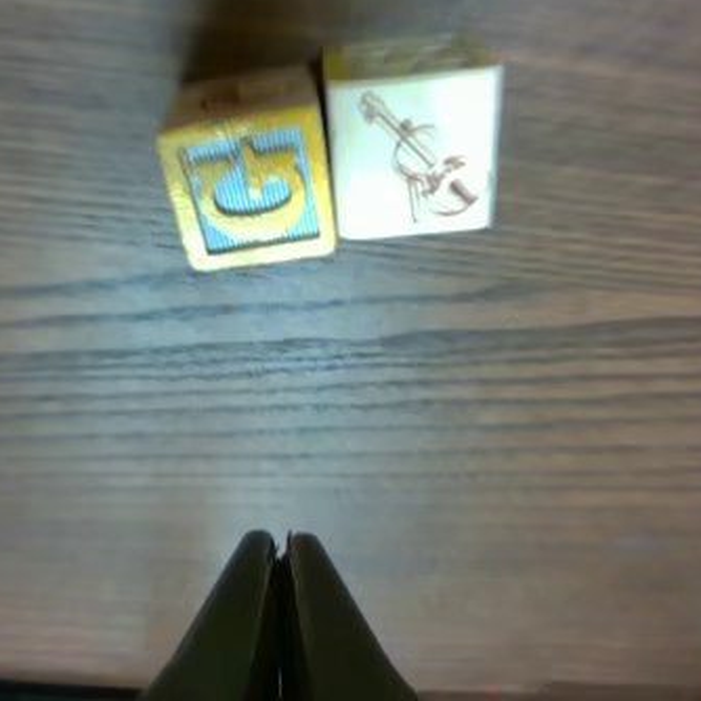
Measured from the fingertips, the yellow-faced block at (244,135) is 7.2 centimetres away.
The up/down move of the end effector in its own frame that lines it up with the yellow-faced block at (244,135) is 5.1 centimetres up.
